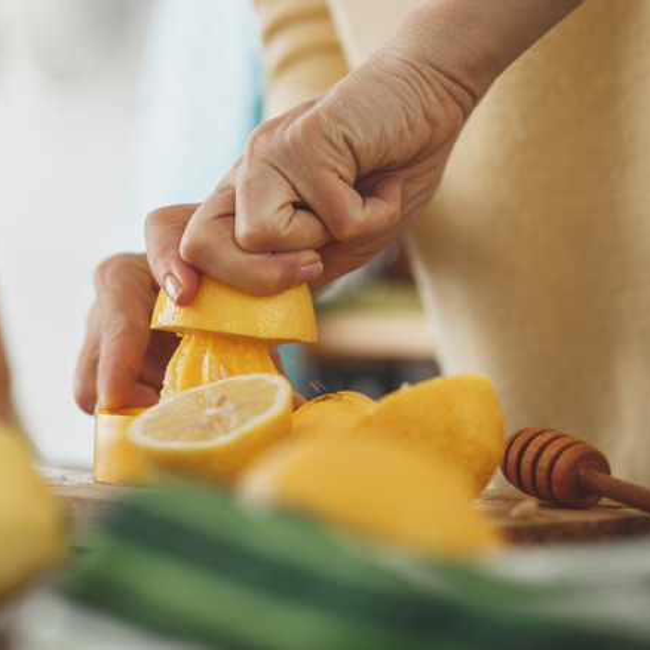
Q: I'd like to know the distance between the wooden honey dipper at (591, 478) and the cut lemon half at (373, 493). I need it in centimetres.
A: My estimate is 24 centimetres.
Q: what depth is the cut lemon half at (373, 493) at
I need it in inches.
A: 18 inches, roughly.
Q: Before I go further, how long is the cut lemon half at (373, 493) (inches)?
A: It's about 3 inches long.
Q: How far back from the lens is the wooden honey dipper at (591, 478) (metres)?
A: Somewhere near 0.66 metres.
